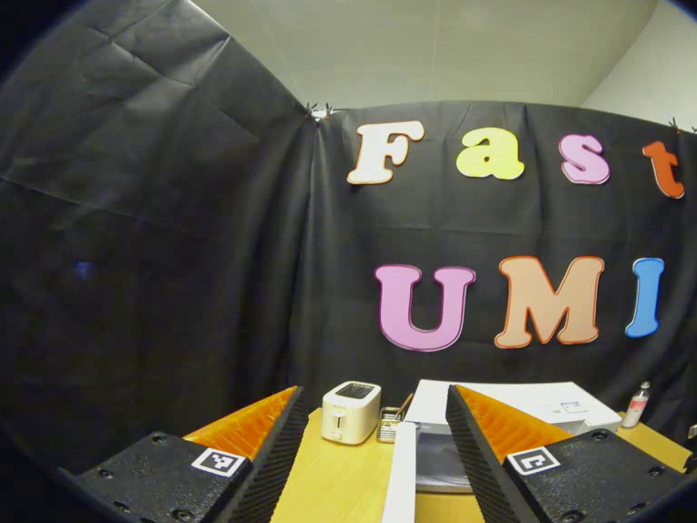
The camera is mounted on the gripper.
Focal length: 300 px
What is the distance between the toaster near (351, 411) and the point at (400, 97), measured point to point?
As the crow flies, the toaster near (351, 411) to the point at (400, 97) is 180.4 centimeters.
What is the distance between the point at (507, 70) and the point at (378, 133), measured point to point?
As the crow flies, the point at (507, 70) to the point at (378, 133) is 117.1 centimeters.
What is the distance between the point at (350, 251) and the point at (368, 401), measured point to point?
As the crow flies, the point at (350, 251) to the point at (368, 401) is 53.6 centimeters.
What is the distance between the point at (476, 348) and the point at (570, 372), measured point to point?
As the crow flies, the point at (476, 348) to the point at (570, 372) is 33.6 centimeters.
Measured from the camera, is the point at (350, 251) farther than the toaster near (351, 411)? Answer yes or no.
yes
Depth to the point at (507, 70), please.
Seen from the camera, the point at (507, 70) lies at a depth of 122.5 centimeters.
